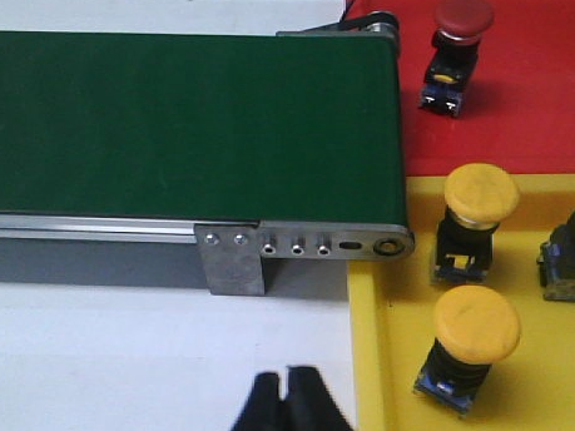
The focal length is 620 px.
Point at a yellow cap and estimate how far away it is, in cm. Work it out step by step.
Pixel: (476, 321)
Endpoints: (435, 325), (519, 325)
Span in the image = 519 − 435 = 84 px
Physical span ≈ 3.6 cm
Distance from the camera = focal length × physical span ÷ span in the image = 620 × 3.6 ÷ 84 = 26.6 cm
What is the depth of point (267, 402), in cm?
9.8
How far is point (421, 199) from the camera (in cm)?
37.7
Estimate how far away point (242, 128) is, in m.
0.354
